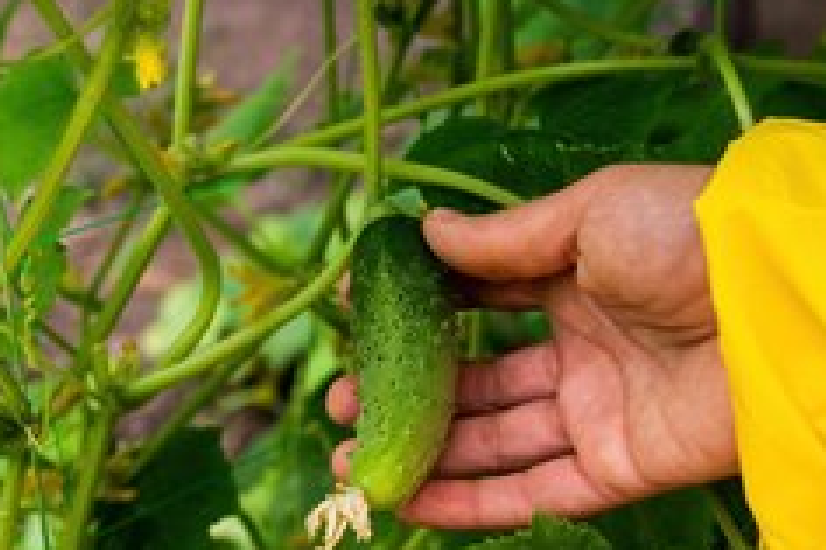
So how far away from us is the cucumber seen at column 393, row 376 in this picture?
790 millimetres
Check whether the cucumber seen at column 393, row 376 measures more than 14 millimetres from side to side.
Yes
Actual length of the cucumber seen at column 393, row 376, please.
100 millimetres
